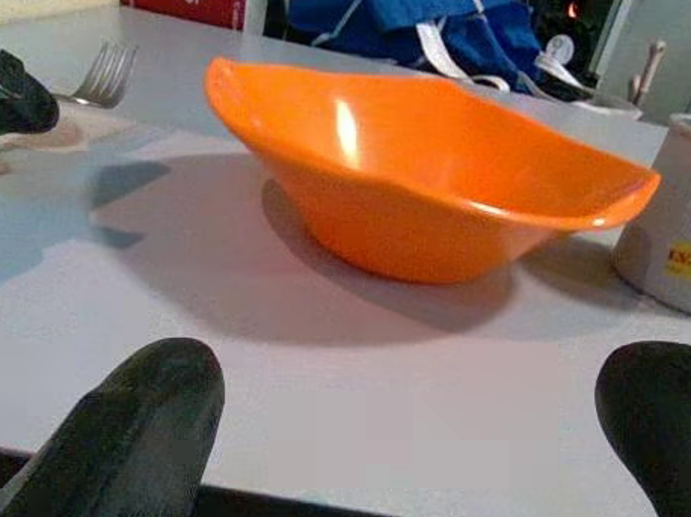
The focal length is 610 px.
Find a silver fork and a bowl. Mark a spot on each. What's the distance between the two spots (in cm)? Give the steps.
Silver fork: at (101, 89), depth ~ 32.7 cm
Bowl: at (507, 187), depth ~ 31.6 cm
Offset in the image plane ~ 22.3 cm
Depth offset = 32.7 - 31.6 = 1.1 cm
Total distance = sqrt(offset in the image plane**2 + depth offset**2) = sqrt(22.3**2 + 1.1**2) = 22.3 cm
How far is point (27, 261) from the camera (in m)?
0.218
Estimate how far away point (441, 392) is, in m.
0.203
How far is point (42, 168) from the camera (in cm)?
28.8
